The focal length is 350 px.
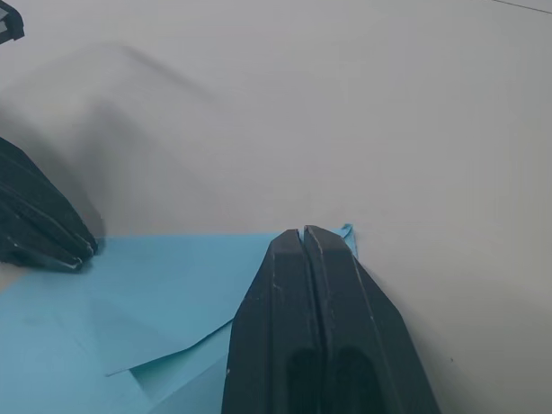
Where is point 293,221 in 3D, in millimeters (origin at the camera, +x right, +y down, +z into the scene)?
(6, 5, 115)

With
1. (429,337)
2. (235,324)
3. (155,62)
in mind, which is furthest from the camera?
(155,62)

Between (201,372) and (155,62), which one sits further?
(155,62)

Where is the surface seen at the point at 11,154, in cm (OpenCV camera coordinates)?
(-8.2, -1.6, 10.7)

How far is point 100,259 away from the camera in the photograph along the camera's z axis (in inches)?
4.61

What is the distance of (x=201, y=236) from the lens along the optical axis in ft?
0.381

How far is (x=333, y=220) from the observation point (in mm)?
113

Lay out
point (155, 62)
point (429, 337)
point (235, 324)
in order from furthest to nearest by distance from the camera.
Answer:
1. point (155, 62)
2. point (429, 337)
3. point (235, 324)

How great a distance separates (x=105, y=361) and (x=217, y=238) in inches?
1.80

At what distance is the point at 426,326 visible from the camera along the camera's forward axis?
0.297ft

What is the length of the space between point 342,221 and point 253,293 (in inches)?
2.03

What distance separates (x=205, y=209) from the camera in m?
0.124

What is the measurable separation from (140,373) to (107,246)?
51 mm

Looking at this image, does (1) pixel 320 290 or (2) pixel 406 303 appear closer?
(1) pixel 320 290

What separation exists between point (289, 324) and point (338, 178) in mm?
71

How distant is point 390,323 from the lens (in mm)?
61

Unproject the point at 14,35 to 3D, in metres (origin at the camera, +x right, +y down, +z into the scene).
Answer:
(-0.111, -0.073, 0.146)

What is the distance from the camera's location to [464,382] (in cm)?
8.3

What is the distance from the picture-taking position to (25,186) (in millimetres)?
105

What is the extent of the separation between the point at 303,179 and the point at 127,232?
0.065 metres

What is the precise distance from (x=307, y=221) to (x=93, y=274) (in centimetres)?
7.2

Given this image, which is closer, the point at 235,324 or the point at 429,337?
the point at 235,324

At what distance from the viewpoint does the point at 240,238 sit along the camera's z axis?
112 mm
